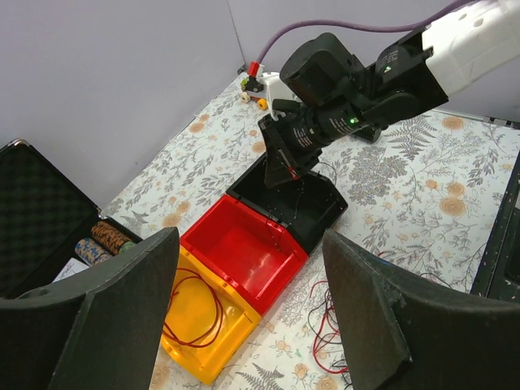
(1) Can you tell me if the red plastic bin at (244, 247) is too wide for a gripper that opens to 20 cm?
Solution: No.
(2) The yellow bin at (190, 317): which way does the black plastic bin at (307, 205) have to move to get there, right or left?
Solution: Left.
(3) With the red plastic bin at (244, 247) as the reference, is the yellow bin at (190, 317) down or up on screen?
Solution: Down.
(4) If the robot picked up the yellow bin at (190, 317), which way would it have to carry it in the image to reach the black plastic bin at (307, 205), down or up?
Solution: Up.
